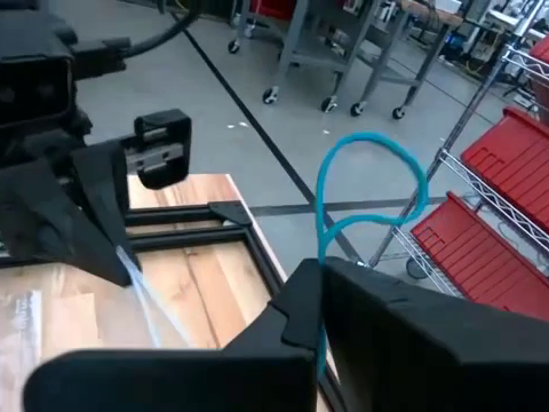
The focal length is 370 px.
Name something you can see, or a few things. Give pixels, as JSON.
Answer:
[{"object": "teal-blue rubber band", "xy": [373, 182]}]

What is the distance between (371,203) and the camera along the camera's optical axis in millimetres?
2261

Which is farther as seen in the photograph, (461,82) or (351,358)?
(461,82)

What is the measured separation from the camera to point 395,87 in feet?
14.153

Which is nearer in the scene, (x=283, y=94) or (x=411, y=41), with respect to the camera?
(x=283, y=94)

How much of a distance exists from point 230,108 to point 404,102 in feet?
6.266

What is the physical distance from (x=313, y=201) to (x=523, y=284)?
45.94 inches

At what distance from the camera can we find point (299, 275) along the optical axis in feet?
0.292

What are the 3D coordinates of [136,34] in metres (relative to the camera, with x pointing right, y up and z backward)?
(-1.273, 1.580, -3.448)

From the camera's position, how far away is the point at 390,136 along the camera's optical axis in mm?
3214

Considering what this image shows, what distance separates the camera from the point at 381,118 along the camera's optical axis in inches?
138.10

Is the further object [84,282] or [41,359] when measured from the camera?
[84,282]

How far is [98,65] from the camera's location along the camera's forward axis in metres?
0.220

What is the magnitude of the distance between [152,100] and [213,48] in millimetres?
1494

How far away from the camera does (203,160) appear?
2.127m

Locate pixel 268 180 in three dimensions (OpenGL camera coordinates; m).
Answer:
(-0.036, 0.148, -2.156)

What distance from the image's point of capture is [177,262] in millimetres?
541

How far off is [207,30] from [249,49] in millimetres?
580
